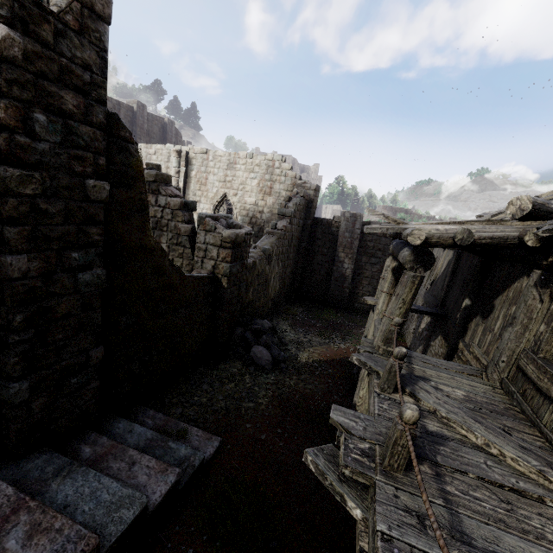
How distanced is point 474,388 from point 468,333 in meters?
2.63

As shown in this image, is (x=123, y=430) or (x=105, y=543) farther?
(x=123, y=430)

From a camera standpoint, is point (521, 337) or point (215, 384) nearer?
point (521, 337)

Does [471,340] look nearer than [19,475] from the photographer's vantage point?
No

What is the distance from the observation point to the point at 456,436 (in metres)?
3.69

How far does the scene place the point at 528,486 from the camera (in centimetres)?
300

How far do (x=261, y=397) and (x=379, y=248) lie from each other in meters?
13.8

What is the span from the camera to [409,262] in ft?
19.0

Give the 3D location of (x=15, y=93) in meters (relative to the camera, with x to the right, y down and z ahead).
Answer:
(-3.00, -2.11, 3.19)

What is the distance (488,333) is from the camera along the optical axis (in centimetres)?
621

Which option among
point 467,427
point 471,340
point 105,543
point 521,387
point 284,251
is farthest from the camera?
point 284,251

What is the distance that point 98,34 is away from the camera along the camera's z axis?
12.8 ft

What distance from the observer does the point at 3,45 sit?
298 cm

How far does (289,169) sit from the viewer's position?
17594mm

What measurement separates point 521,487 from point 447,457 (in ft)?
2.26

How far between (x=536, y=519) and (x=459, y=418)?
1267 millimetres

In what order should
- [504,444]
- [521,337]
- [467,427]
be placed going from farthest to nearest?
[521,337] → [467,427] → [504,444]

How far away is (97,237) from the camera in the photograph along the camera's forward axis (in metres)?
4.50

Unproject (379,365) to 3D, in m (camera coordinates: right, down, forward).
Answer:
(1.95, 1.67, 5.21)

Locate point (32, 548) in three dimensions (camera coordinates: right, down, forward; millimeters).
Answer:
(-2576, 2868, 2918)

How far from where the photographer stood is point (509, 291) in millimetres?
5898

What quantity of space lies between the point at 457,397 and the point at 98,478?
223 inches

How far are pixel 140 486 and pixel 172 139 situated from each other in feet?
114
